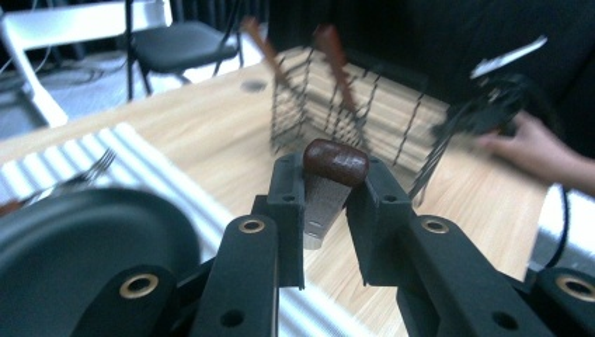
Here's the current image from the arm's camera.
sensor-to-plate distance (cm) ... 30.4
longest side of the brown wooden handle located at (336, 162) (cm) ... 1.9
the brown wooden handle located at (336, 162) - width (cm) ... 1.0
